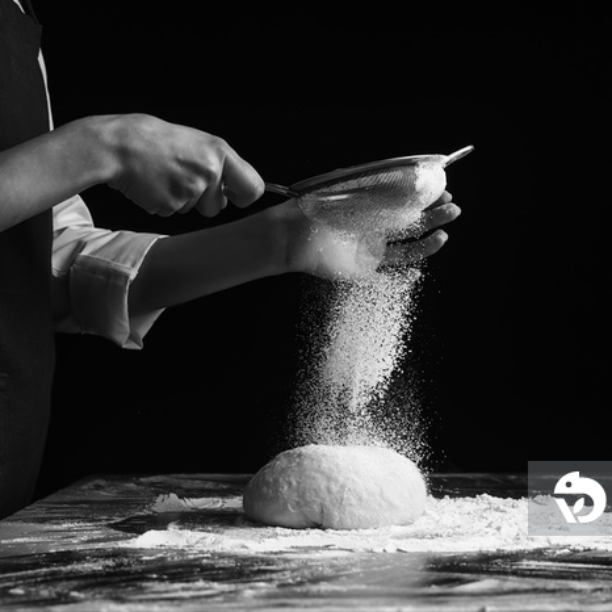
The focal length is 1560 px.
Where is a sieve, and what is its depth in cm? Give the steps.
Pixel: (373, 192)
Opposite edges: (268, 189), (473, 147)
Size in pixels = √((473 - 268)² + (189 - 147)²) = 209 px
Physical size ≈ 20.6 cm
Depth = focal length · physical size / size in pixels = 1560 · 20.6 / 209 = 153.8 cm
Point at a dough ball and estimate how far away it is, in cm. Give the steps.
Pixel: (336, 489)
Opposite edges: (244, 490), (424, 486)
Size in pixels = √((424 - 244)² + (490 - 486)²) = 180 px
Physical size ≈ 17.0 cm
Depth = focal length · physical size / size in pixels = 1560 · 17.0 / 180 = 147.3 cm
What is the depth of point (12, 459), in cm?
154.7
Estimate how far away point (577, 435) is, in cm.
213.3
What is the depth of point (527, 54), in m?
2.099
